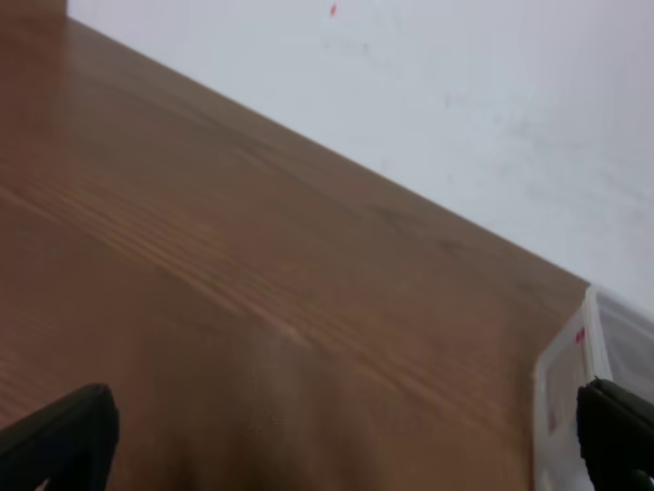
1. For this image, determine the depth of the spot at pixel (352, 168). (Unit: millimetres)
612mm
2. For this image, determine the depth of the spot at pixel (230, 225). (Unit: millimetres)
421mm
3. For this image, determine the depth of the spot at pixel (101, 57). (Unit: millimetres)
593mm
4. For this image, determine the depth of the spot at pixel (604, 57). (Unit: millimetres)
472mm
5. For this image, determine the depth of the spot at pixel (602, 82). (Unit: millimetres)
484mm
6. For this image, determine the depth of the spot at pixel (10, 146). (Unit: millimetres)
399mm
